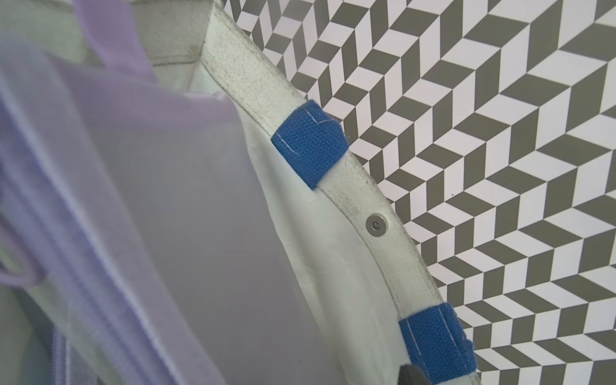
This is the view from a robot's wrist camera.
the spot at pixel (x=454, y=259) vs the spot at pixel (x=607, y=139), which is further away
The spot at pixel (x=454, y=259).
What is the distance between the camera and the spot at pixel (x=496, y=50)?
23.3 centimetres.
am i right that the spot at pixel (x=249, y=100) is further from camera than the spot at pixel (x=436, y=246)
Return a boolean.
False
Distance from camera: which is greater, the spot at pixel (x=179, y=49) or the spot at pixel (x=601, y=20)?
The spot at pixel (x=601, y=20).
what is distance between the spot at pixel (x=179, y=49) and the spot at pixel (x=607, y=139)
27.8 centimetres.
